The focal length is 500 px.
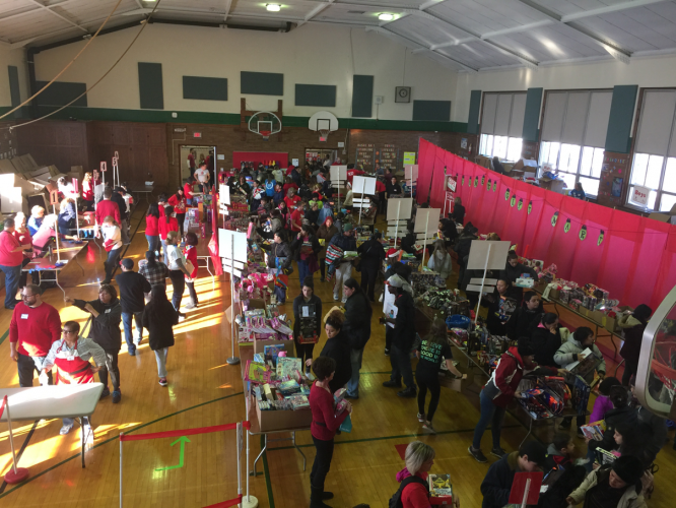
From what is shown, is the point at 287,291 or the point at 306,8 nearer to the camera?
the point at 287,291

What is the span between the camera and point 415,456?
331 centimetres

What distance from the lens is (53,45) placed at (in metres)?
18.9

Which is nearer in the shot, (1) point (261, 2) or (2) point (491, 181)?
(2) point (491, 181)

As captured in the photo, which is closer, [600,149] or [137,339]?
[137,339]

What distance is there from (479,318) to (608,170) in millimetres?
8383

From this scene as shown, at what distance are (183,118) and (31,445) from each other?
17528 mm

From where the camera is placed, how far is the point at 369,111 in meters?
22.6

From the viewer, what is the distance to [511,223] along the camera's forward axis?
12320mm

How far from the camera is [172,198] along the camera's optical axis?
492 inches

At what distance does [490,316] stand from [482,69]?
16701 millimetres

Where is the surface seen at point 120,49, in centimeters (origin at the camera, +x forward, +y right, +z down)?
(1969, -858, -806)

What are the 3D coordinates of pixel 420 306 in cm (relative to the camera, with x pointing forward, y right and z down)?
(809, 134, 85)

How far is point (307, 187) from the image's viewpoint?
601 inches

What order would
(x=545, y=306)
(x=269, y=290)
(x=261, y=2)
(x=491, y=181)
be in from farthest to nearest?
1. (x=261, y=2)
2. (x=491, y=181)
3. (x=545, y=306)
4. (x=269, y=290)

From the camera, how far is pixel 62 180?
40.7ft

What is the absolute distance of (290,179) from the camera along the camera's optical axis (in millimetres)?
14945

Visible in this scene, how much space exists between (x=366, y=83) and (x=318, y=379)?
65.3 ft

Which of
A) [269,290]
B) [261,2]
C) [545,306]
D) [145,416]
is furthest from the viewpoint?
[261,2]

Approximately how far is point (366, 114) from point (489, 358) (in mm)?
17845

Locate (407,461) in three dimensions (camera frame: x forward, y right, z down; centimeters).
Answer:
(337, 47, 140)

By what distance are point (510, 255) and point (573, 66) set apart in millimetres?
9822

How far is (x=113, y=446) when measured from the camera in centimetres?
557
